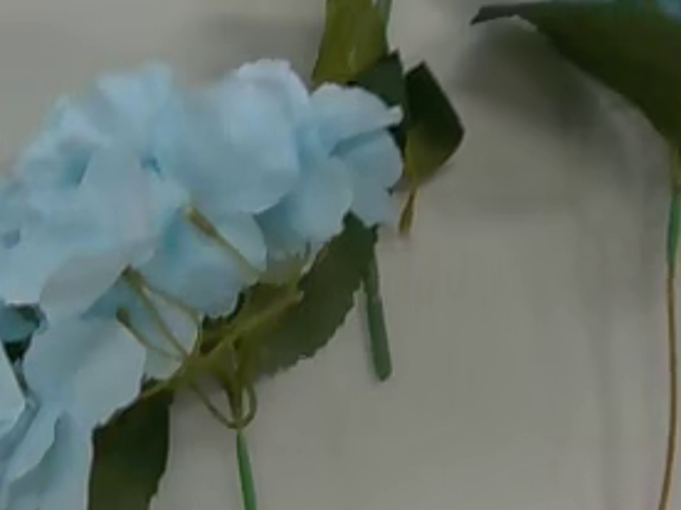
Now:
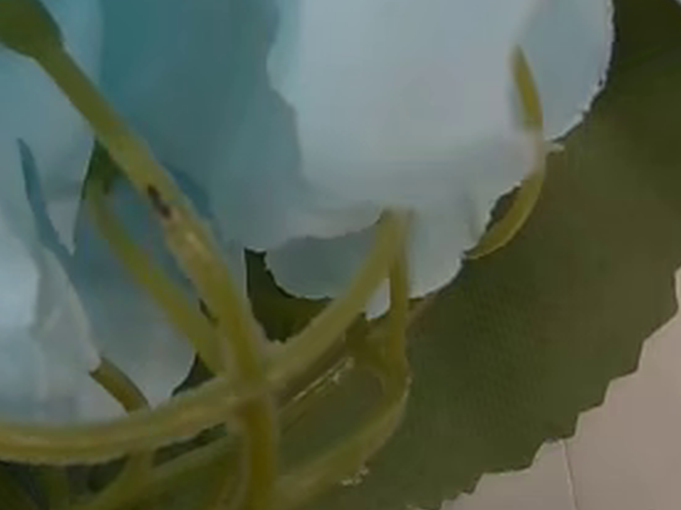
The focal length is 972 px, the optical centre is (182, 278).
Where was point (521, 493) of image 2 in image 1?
[305, 372]
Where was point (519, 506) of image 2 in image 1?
[304, 376]
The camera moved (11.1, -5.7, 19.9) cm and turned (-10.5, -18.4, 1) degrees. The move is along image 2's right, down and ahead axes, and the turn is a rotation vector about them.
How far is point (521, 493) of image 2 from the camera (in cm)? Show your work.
Same point in image 1: (305, 372)
Lens distortion: small
Without the rotation = (305, 372) rotated by (10.5, 18.4, -1) degrees = (649, 187)
Disparity in y = 187 - 493 = -306 px
Pixels from centre = 187 - 278 = -91 px
Depth = (focal length × move down - pixels from centre × move ahead) / disparity = (972 × (-5.7) - (-91) × 19.9) / (-306) = (-5540.4 - (-1810.9)) / (-306) = -3729.5 / (-306) = 12.2 cm
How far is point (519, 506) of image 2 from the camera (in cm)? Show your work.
Same point in image 1: (304, 376)
Lens distortion: small
Without the rotation = (304, 376) rotated by (10.5, 18.4, -1) degrees = (647, 191)
Disparity in y = 191 - 506 = -315 px
Pixels from centre = 191 - 278 = -87 px
Depth = (focal length × move down - pixels from centre × move ahead) / disparity = (972 × (-5.7) - (-87) × 19.9) / (-315) = (-5540.4 - (-1731.3)) / (-315) = -3809.1 / (-315) = 12.1 cm
